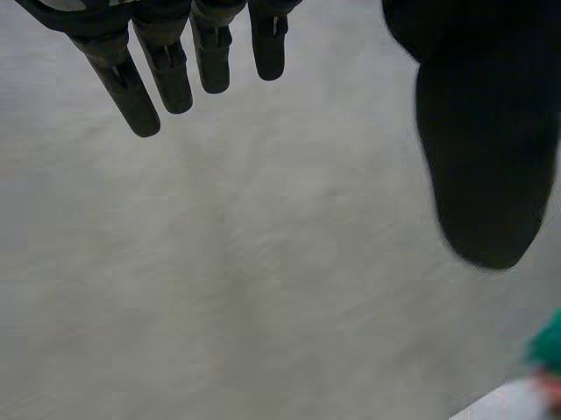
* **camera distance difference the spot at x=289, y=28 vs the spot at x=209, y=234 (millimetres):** 242
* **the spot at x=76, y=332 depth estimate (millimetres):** 557
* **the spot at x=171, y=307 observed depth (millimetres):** 624
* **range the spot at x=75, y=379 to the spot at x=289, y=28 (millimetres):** 929
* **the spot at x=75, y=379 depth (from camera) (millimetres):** 539
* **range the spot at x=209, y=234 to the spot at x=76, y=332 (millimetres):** 277
